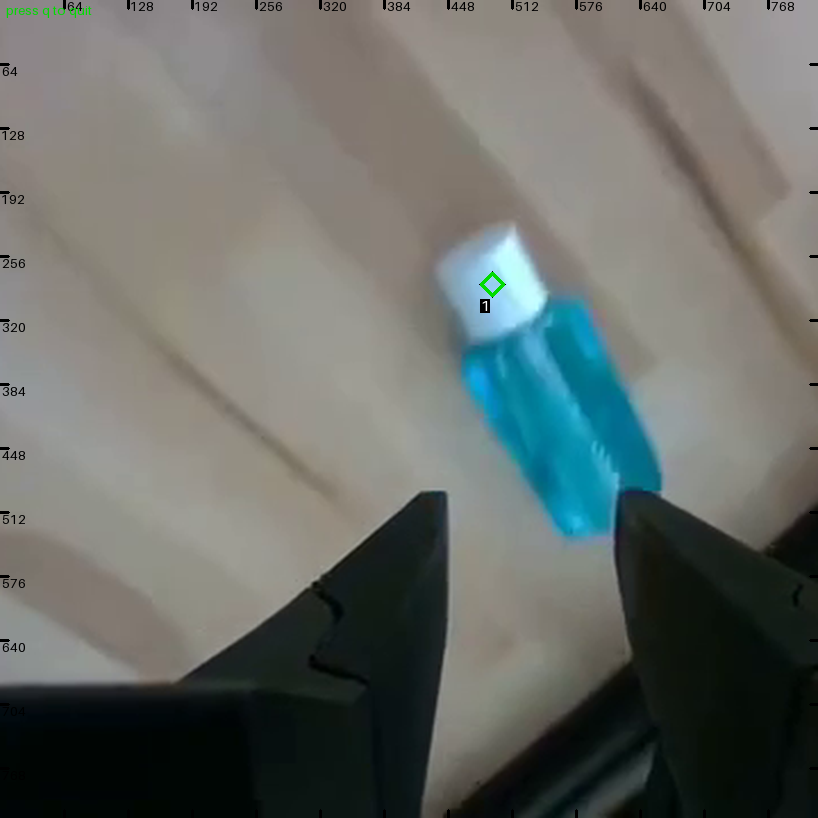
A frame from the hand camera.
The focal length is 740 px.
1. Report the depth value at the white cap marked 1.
Its depth is about 17.8 cm.
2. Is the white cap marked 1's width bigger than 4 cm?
no
